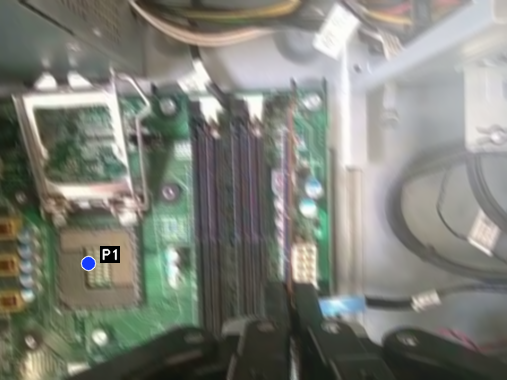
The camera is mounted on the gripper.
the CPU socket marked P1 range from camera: 23 centimeters.
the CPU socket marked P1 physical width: 4 centimeters.
